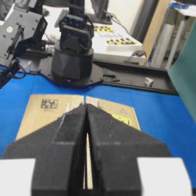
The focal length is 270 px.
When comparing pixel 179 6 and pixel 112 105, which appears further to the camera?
pixel 179 6

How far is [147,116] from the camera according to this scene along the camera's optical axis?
73.1 centimetres

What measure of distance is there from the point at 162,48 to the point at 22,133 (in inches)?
104.36

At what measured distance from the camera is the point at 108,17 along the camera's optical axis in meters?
1.592

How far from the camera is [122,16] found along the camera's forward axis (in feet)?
9.037

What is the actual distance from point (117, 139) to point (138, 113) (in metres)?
0.650

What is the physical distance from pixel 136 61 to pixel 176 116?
21.53 inches

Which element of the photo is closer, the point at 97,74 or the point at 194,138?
the point at 194,138

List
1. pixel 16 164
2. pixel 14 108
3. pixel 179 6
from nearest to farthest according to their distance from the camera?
pixel 16 164
pixel 14 108
pixel 179 6

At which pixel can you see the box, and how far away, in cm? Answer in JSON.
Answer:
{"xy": [52, 110], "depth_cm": 47.1}

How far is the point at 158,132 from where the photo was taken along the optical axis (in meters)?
0.676

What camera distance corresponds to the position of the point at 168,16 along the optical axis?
273.3 cm

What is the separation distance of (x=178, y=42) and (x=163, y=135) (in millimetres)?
2259

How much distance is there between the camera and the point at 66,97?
1.673ft

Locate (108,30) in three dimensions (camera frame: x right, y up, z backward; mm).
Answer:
(58, 364, -1428)

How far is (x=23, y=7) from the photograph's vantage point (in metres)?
0.473

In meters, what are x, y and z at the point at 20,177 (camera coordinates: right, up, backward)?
(-0.023, -0.024, -0.078)

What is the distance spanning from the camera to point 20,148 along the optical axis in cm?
9.2
